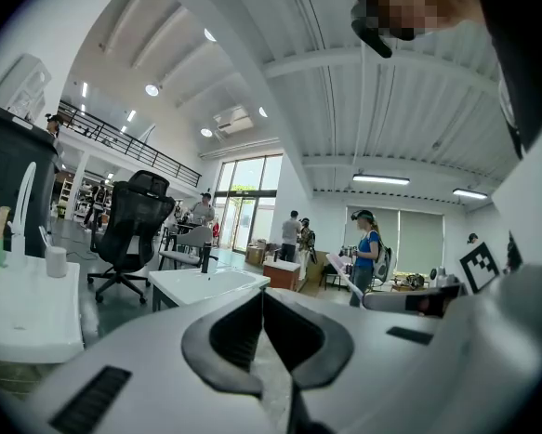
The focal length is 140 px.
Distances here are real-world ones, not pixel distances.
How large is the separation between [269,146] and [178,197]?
4.587 m

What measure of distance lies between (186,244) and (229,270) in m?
0.824

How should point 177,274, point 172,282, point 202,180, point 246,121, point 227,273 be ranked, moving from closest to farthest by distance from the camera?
point 172,282, point 177,274, point 227,273, point 246,121, point 202,180

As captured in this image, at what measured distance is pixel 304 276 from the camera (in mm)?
3465

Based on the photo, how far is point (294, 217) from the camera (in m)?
3.187

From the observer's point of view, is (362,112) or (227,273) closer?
(227,273)

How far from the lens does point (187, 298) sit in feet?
1.499

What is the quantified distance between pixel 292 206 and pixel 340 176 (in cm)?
184.4

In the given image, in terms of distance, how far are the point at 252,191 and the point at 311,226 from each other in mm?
2688

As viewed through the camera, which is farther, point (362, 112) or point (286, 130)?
point (286, 130)

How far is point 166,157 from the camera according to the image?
4593 mm

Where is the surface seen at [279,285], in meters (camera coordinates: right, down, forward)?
(0.111, 0.860, 1.639)

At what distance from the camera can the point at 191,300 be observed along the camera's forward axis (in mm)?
454

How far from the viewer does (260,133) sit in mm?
5137

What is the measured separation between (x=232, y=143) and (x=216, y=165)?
4.450 feet

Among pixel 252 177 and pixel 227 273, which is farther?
pixel 252 177

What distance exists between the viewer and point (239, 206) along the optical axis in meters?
5.655

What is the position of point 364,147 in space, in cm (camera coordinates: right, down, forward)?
(167.9, -123.8, 211.2)

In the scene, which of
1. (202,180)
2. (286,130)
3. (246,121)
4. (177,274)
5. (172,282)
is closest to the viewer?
(172,282)

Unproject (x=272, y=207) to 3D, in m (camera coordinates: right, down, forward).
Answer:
(0.070, -0.345, 5.146)

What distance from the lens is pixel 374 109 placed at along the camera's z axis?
133.4cm

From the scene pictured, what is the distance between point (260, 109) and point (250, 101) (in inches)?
26.23

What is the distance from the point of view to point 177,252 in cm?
130.8
